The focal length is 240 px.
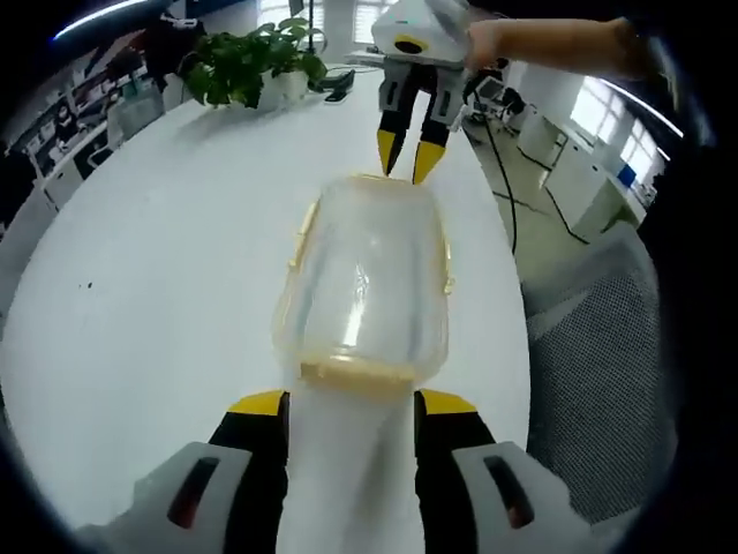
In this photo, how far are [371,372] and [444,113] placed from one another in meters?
0.234

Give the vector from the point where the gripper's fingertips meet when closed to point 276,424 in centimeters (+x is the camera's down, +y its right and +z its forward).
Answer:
(0.4, -3.0, -4.8)

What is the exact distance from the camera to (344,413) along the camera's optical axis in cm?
17.3

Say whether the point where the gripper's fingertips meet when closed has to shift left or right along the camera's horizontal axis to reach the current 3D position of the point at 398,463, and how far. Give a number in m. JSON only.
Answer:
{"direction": "right", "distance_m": 0.031}

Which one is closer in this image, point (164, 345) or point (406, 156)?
point (164, 345)

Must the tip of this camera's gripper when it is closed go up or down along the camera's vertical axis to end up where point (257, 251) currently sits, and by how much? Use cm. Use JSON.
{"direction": "up", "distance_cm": 8.1}

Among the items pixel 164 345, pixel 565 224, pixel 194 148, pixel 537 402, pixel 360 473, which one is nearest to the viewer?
pixel 360 473

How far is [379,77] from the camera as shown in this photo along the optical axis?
0.916 metres

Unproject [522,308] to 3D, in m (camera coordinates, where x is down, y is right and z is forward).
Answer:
(0.036, 0.195, 0.250)

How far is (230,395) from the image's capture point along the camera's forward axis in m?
0.166

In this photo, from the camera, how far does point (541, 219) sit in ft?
6.061

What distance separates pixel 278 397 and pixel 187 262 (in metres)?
0.227

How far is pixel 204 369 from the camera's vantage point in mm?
173

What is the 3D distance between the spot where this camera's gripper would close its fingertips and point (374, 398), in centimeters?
7.6

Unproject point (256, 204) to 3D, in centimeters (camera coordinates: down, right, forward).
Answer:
(-9.8, -14.1, 29.2)

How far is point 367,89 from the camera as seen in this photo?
70.7 cm

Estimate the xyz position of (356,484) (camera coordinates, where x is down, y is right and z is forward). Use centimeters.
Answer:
(15.9, -0.5, 13.9)

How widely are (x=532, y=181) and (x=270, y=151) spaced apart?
306.9 cm

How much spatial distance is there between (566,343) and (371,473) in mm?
249

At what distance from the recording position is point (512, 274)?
0.278 metres

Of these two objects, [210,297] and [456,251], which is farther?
[456,251]

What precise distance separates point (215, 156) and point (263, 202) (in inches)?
8.48

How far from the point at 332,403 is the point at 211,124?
0.715m

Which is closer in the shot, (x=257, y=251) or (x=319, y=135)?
(x=257, y=251)

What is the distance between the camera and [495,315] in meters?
0.240

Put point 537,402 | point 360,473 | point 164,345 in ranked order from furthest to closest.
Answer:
point 537,402 → point 164,345 → point 360,473

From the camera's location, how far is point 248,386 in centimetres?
17.3
